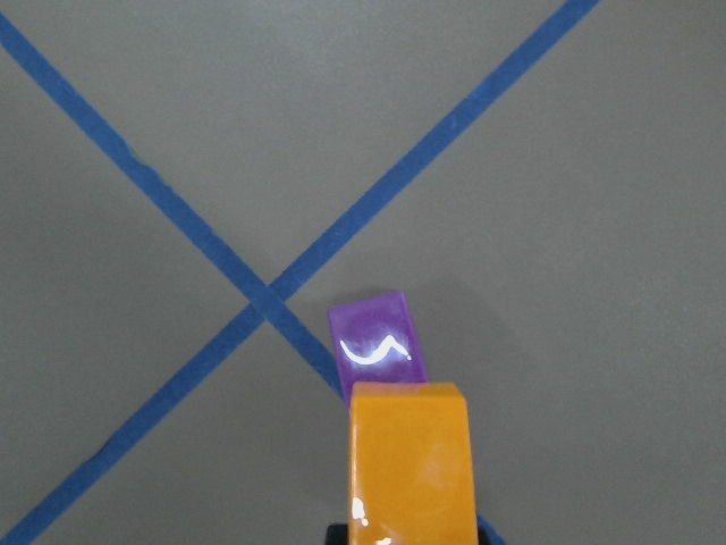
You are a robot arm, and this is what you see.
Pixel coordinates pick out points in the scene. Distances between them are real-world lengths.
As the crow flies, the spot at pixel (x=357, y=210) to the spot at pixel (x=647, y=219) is 0.122 meters.
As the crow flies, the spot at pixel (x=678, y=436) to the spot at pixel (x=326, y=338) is 0.154 meters.
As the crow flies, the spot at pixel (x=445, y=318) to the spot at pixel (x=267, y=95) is 0.123 meters.
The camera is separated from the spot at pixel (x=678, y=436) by 0.219 meters.
